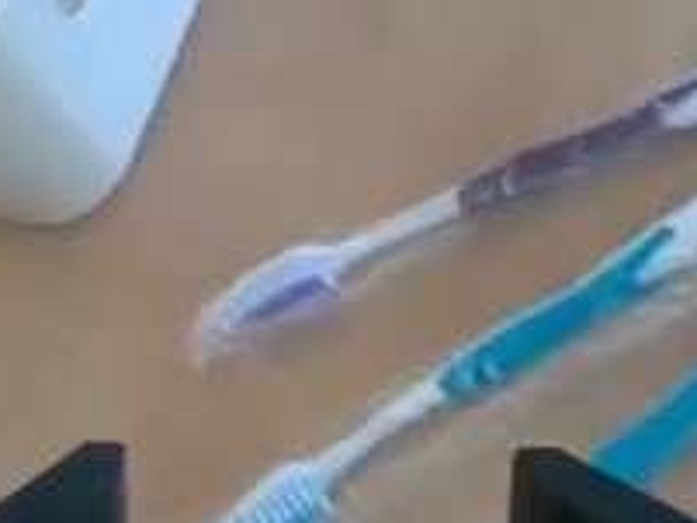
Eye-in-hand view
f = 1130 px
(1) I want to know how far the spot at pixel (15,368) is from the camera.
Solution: Around 29.6 cm
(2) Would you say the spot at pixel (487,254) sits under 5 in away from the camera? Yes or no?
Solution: No
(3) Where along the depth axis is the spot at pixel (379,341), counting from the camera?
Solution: Around 27.3 cm
